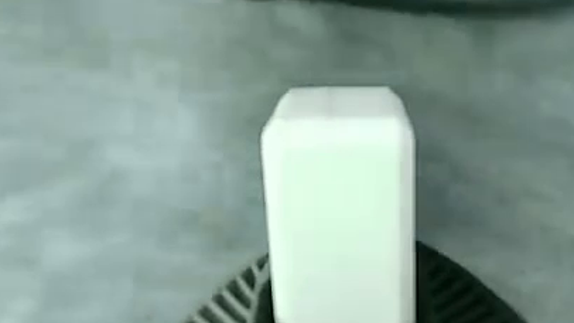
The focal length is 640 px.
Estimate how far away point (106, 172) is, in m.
0.12
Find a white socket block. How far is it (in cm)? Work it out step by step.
Position in the image: (335, 143)
Opposite edges: (270, 259), (413, 258)
Span in the image = √((413 - 270)² + (259 - 258)²) = 143 px
Physical span ≈ 2.3 cm
Distance = focal length · physical span / span in the image = 640 · 2.3 / 143 = 10.3 cm
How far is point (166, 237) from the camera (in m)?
0.13
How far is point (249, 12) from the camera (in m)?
0.12
